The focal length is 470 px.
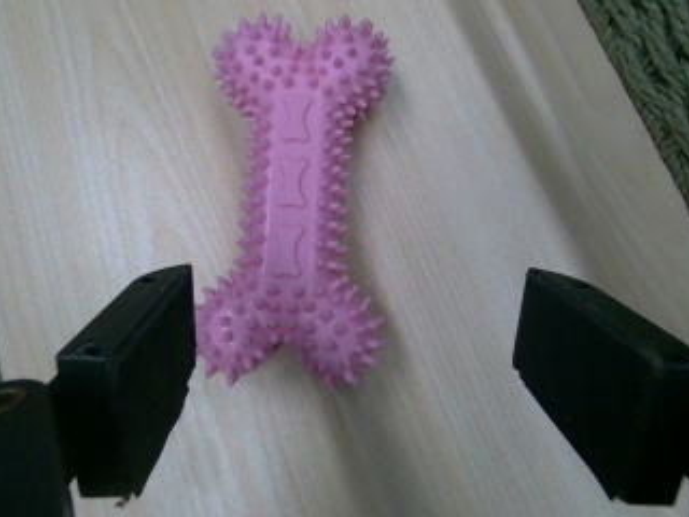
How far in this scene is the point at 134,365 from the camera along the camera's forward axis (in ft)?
0.223

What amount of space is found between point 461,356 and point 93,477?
0.397ft

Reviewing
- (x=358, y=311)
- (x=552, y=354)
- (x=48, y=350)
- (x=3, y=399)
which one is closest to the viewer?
(x=3, y=399)

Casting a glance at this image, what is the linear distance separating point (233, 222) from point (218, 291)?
0.117ft

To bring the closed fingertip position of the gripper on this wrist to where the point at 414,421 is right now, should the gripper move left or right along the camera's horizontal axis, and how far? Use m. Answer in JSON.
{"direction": "right", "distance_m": 0.023}

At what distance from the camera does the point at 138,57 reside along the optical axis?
0.174 meters

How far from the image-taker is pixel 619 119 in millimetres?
174

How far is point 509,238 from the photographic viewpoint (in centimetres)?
16.7

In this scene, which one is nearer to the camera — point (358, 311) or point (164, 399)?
point (164, 399)

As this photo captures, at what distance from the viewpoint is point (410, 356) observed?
0.160 meters

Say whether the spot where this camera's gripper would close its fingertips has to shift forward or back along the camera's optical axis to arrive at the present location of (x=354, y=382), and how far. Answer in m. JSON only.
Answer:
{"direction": "forward", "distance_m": 0.024}

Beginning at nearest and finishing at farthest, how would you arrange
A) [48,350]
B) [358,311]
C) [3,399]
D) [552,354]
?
[3,399]
[552,354]
[358,311]
[48,350]

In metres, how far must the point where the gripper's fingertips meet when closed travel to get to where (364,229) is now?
0.056

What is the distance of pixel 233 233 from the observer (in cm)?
16.4

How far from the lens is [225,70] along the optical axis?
0.150 metres

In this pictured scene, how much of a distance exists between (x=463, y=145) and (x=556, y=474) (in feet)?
0.376

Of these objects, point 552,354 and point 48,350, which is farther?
point 48,350

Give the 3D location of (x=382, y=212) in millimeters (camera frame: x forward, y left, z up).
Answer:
(167, -13, 16)

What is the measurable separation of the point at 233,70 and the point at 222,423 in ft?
0.381

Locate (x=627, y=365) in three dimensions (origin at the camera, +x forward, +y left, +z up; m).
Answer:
(0.072, -0.042, -0.016)

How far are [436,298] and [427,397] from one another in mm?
33

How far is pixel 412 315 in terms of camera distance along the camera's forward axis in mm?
162

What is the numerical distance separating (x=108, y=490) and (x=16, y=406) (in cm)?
1.9

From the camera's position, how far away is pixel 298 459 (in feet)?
0.503

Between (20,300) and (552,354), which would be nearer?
(552,354)

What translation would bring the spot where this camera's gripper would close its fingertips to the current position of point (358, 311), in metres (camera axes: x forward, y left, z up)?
(0.022, -0.004, -0.009)

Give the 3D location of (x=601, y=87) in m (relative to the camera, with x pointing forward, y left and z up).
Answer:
(0.176, -0.093, 0.062)
